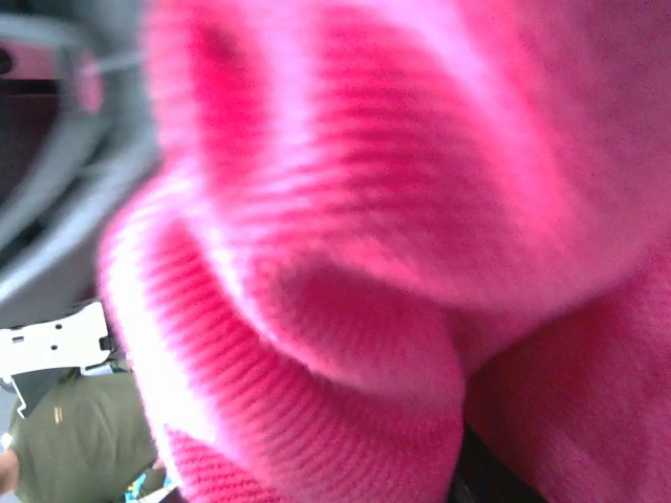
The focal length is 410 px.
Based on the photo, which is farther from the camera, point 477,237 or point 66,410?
point 66,410

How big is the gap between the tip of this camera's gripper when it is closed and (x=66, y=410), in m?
1.605

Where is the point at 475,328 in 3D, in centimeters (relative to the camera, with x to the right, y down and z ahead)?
(2.4, 1.4, 7.4)

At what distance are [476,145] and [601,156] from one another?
0.076 ft

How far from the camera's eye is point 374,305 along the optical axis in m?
0.066

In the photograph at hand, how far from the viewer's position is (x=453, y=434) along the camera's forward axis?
0.228ft

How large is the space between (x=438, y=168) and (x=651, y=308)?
0.049 m

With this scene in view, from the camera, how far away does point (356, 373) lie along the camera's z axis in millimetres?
64

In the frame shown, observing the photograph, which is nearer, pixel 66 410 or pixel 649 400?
pixel 649 400

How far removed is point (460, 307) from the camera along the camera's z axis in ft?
0.232

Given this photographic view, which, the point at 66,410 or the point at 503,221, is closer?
the point at 503,221

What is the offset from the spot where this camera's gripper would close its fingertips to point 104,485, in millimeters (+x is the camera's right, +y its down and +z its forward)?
(-751, 706, 1201)

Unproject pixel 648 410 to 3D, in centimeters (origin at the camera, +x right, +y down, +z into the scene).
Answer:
(5.9, 3.0, 7.8)

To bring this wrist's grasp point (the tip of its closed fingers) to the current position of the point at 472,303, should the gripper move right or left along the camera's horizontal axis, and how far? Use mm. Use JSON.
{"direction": "right", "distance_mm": 21}

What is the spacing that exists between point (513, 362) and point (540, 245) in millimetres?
27

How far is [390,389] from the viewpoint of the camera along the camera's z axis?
0.066 metres

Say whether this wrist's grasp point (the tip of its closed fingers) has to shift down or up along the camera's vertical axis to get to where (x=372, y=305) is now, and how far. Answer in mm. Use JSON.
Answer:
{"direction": "up", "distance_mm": 26}

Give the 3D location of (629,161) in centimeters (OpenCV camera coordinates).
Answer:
(5.2, -1.6, 7.3)

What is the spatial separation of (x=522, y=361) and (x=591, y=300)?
0.058ft

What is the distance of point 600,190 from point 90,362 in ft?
1.401

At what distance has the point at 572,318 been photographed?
0.080 metres

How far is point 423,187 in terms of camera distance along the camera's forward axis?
7.0 cm

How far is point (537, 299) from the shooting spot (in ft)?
0.236

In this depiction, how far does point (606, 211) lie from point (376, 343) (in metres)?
0.048

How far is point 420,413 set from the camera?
0.227 ft
